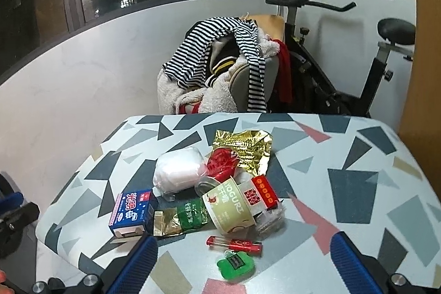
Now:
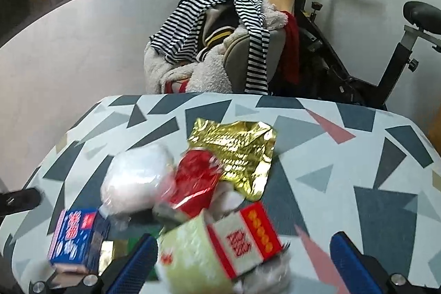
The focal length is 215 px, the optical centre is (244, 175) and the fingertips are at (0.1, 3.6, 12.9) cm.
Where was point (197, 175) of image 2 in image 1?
[222, 163]
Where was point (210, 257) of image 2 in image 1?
[238, 196]
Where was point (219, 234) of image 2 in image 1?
[240, 192]
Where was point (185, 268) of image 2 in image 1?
[223, 203]
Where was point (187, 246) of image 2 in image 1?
[225, 191]
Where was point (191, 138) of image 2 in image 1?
[214, 143]
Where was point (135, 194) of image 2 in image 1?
[182, 177]
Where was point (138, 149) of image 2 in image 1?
[179, 150]
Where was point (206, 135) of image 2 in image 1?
[224, 140]
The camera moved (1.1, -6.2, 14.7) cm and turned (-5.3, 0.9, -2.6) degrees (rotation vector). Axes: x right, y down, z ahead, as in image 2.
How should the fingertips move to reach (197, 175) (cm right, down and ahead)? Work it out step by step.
In image 1: (222, 163)
Lens distortion: small
Corrected for the turn = (222, 163) rotated by (5.3, -0.9, 2.6) degrees = (219, 142)
Disparity in y = 142 − 175 = -33 px
Pixels from centre = 142 − 175 = -33 px
Depth = (focal length × move down − pixels from centre × move ahead) ÷ disparity = (215 × (-6.2) − (-33) × 14.7) ÷ (-33) = (-1333 − (-485.1)) ÷ (-33) = -847.9 ÷ (-33) = 25.7 cm
Right of the camera = (x − centre x) × depth ÷ focal length = (197 − 244) × 25.7 ÷ 215 = -5.6 cm
Down from the camera = (y − centre y) × depth ÷ focal length = (175 − 175) × 25.7 ÷ 215 = 0.0 cm
From the fingertips = (right, down, depth) − fingertips = (-5.6, 0.0, 25.7) − (0.1, 3.6, 12.9) = (-5.7, -3.6, 12.8) cm
Is that point where the fingertips would close? no
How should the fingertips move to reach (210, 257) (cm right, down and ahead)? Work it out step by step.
In image 1: (238, 196)
Lens distortion: too large to triangulate
Estimated depth ≈ 15.0 cm
Right of the camera ≈ -2.6 cm
Down from the camera ≈ 6.1 cm
From the fingertips = (right, down, depth) − fingertips = (-2.6, 6.1, 15.0) − (0.1, 3.6, 12.9) = (-2.7, 2.5, 2.1) cm
Is that point where the fingertips would close? no
